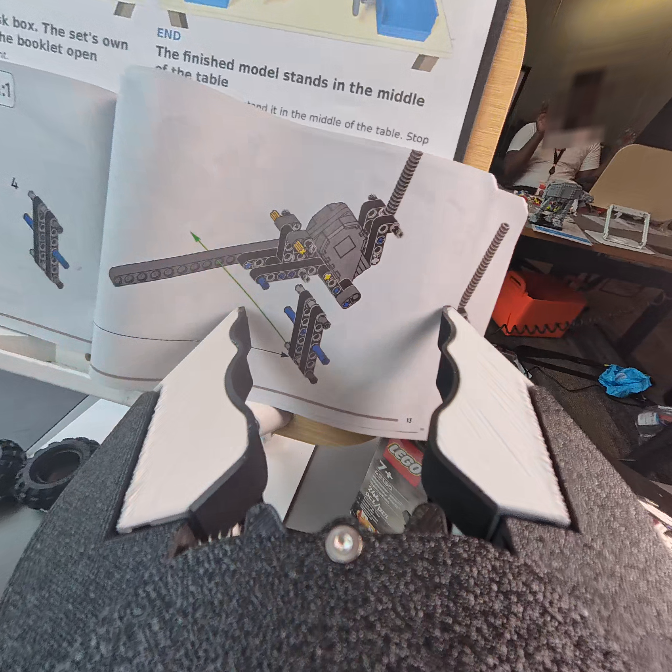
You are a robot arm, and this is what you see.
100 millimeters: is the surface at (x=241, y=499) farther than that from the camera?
No
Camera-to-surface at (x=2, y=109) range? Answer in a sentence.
It's about 159 millimeters away.
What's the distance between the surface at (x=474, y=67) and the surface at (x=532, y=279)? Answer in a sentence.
The distance is about 1935 millimeters.
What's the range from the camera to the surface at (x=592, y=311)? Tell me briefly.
1960 millimeters or so.
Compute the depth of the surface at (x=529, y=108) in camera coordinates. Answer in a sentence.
Its depth is about 2320 millimeters.
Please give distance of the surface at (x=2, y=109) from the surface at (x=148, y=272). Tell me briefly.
110 millimeters
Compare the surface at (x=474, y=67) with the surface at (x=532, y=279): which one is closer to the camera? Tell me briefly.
The surface at (x=474, y=67).
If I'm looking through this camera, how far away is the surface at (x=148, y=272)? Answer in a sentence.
The surface at (x=148, y=272) sits about 144 millimeters away.
